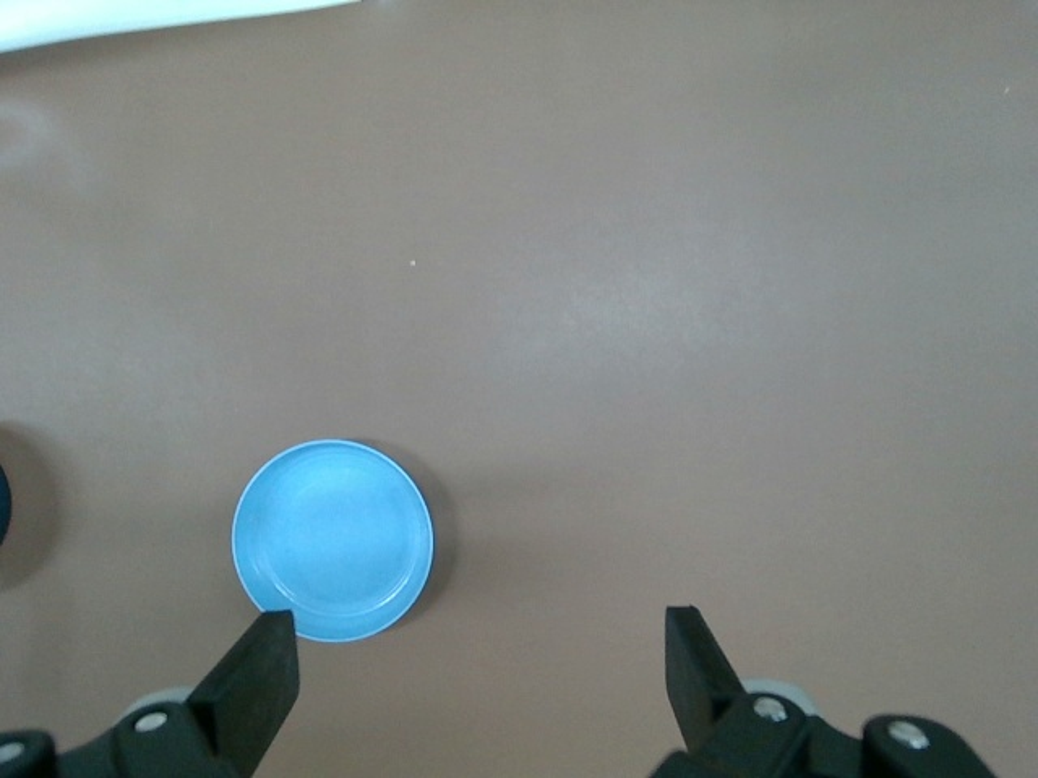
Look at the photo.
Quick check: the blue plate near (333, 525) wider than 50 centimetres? no
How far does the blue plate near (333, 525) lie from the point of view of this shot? 62.6 centimetres
